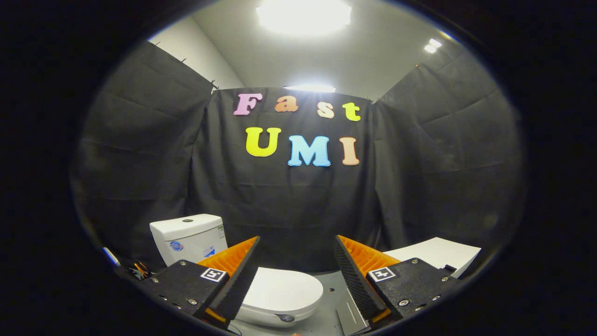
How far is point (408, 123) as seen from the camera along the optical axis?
2.966 feet

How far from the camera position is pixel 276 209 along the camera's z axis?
113.4cm

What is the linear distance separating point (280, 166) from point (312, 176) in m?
0.28

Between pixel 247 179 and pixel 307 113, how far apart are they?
91.6 centimetres

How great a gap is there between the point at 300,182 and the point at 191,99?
1519mm

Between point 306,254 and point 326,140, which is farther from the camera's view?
point 326,140

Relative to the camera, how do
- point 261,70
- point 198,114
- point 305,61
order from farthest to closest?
1. point 261,70
2. point 305,61
3. point 198,114

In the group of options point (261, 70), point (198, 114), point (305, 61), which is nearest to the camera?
point (198, 114)

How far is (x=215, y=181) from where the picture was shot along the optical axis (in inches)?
45.36

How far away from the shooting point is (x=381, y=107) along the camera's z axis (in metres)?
1.30

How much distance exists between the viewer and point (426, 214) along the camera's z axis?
2.102 feet

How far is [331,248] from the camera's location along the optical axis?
1.10 meters

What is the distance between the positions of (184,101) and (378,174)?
197.1cm

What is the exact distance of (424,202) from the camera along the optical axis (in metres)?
0.68

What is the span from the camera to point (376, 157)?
1177 millimetres

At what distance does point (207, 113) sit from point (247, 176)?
0.94 m

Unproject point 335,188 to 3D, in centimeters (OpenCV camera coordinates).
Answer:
(25.6, 12.7, 118.8)

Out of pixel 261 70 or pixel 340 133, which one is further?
pixel 261 70

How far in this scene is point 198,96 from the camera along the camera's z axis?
1196 millimetres

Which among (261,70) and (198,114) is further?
(261,70)

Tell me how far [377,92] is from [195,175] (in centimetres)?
388.3

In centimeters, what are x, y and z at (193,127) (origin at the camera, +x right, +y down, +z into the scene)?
(-107.6, -52.1, 115.5)

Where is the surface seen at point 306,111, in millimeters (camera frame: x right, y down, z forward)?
(29, -711, 1403)
